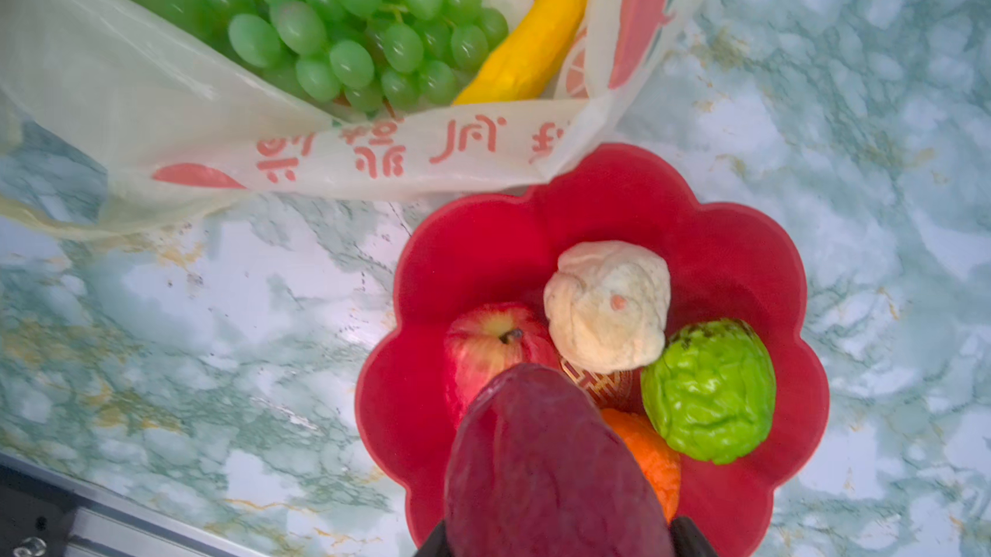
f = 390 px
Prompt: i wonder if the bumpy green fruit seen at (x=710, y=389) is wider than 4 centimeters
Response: yes

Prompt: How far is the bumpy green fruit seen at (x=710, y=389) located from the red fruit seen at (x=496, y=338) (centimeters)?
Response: 10.8 centimeters

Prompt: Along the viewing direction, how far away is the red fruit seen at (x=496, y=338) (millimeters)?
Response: 199 millimeters

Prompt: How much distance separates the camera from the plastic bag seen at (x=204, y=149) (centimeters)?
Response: 16.6 centimeters

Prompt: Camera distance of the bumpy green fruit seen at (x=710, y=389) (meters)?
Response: 0.192 meters

